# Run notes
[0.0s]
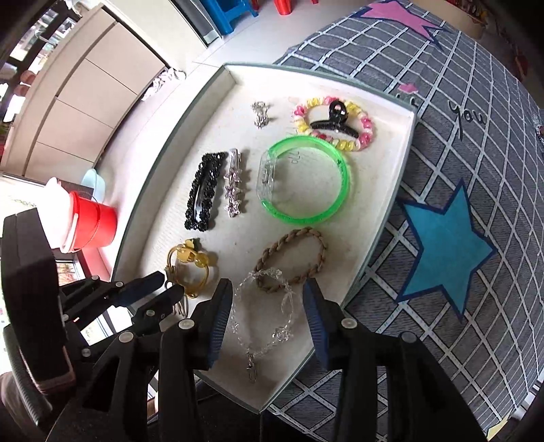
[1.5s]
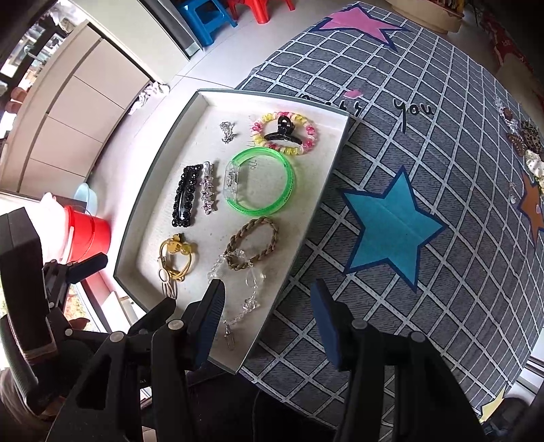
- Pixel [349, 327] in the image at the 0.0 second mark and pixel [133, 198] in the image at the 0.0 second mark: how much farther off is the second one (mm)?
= 928
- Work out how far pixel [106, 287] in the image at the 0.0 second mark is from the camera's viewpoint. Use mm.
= 137
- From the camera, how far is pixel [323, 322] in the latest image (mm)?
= 89
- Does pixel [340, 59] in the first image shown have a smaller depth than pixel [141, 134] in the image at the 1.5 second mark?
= yep
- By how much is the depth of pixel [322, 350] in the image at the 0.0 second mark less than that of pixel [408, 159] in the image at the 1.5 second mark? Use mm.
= 122
